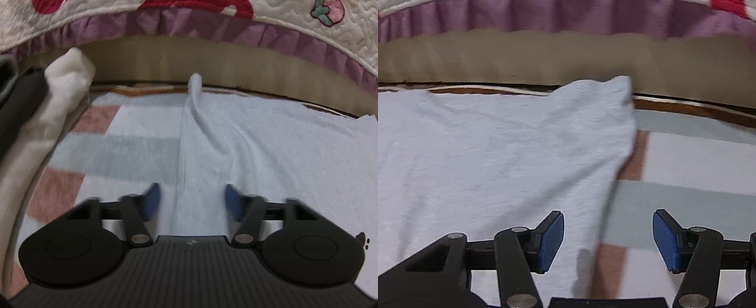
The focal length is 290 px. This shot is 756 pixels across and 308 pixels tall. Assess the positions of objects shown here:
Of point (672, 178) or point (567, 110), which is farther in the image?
point (567, 110)

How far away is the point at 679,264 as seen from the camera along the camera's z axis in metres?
0.092

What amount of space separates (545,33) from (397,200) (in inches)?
9.49

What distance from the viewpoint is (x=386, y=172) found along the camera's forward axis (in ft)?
0.962

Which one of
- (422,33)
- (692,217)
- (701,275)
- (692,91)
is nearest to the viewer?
(701,275)

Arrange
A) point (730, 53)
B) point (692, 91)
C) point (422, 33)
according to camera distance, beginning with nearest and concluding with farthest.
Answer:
1. point (730, 53)
2. point (692, 91)
3. point (422, 33)

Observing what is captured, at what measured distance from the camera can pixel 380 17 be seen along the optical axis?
0.362 m

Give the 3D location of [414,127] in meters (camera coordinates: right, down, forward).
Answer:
(-0.205, -0.034, 0.351)

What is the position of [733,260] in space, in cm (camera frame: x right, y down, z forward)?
(5.3, 3.5, 7.9)

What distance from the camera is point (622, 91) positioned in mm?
301

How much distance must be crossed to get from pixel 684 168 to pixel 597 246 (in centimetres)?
10.5

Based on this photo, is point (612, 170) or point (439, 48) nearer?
point (612, 170)

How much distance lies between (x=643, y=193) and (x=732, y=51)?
0.567 feet

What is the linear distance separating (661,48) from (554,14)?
0.390 ft

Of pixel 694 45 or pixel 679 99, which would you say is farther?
pixel 679 99

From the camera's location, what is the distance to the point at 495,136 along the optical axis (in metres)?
0.312

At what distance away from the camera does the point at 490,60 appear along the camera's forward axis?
0.366 meters

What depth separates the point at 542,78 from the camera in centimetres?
36.1

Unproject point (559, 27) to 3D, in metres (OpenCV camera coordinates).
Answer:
(-0.011, -0.136, 0.295)

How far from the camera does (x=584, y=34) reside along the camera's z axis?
11.70 inches

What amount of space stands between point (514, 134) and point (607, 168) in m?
0.112

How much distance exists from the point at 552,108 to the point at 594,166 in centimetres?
10.4

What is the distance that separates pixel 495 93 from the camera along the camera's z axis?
1.244 feet
